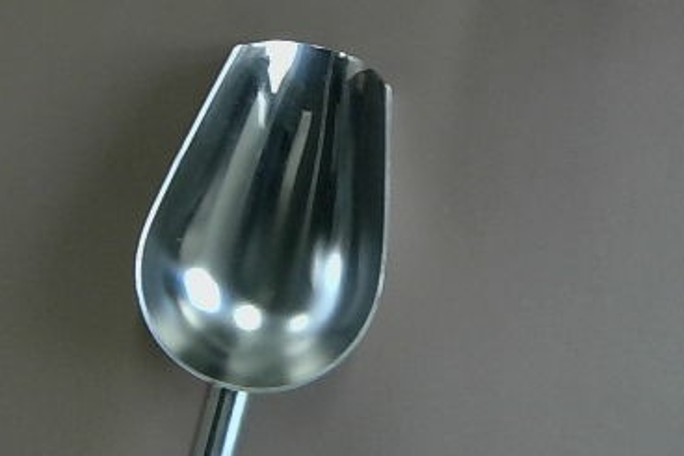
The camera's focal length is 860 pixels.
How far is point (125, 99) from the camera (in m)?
0.390
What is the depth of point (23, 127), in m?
0.391
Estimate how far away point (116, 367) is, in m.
0.378
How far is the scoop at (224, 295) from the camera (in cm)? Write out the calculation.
Real size ≈ 9.4 cm
Edge pixels: (138, 290), (376, 304)
Size in the image = √((376 − 138)² + (304 − 290)²) = 238 px
Distance from the camera = focal length × real size ÷ size in the image = 860 × 9.4 ÷ 238 = 34.0 cm
